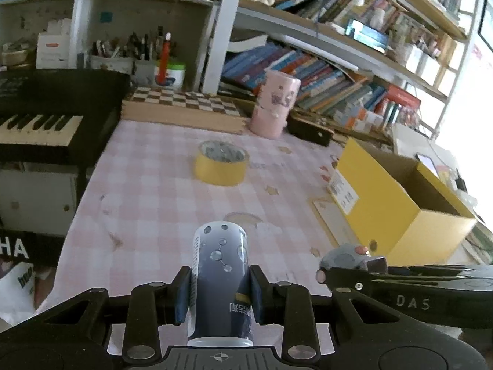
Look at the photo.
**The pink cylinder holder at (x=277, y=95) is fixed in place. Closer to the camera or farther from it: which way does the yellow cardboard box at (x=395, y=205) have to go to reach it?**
Farther

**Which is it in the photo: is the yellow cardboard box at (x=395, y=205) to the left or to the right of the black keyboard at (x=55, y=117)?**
Right

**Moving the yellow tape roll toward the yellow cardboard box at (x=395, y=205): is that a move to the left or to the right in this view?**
Right

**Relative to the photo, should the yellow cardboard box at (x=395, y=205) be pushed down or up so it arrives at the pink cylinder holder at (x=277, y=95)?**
Up

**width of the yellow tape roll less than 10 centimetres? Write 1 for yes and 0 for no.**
1

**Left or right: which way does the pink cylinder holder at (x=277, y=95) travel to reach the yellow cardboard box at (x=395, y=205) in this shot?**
Right

